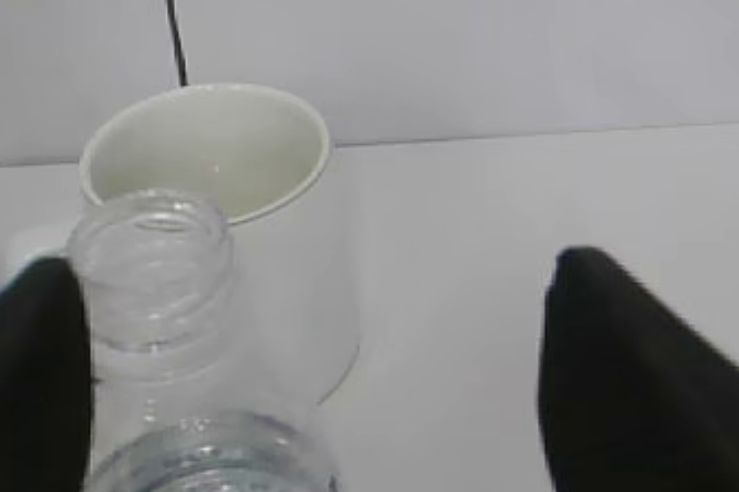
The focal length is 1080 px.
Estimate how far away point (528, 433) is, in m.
0.335
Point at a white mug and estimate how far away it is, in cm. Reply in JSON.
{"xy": [248, 148], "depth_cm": 38.2}
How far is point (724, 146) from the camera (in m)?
0.464
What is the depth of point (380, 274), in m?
0.412
